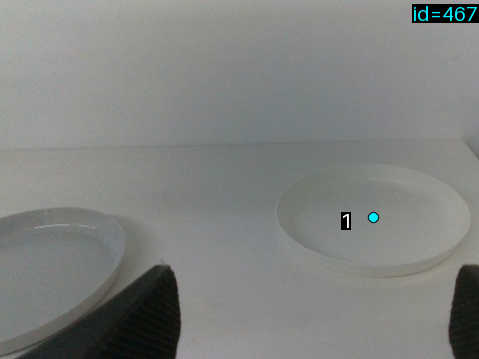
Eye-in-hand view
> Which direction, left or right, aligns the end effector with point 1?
right
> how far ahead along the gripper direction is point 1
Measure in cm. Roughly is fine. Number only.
32
